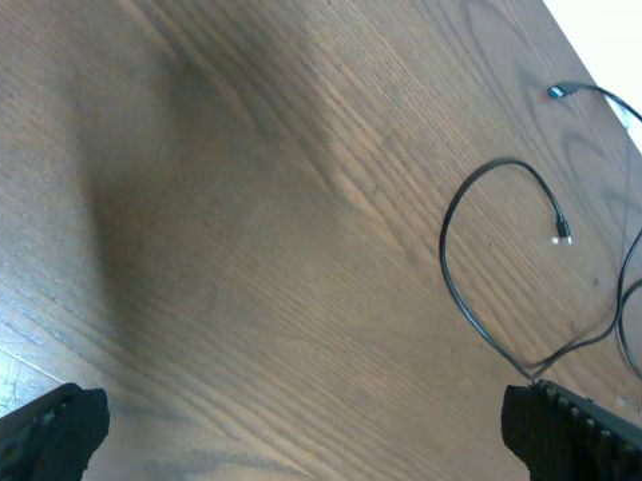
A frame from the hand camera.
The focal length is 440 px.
Taking depth into account, the point at x=363, y=361 and the point at x=510, y=102 are 11.8 in apart.
The real-world distance between the point at x=627, y=370 and the point at x=589, y=111 is approximately 13.3 in.
From the lens, the point at x=3, y=75 is about 8.6 in away.
The point at x=363, y=361 has a depth from the camera of 13.5 in.
The point at x=211, y=27 appears at a camera distance of 11.0 in.
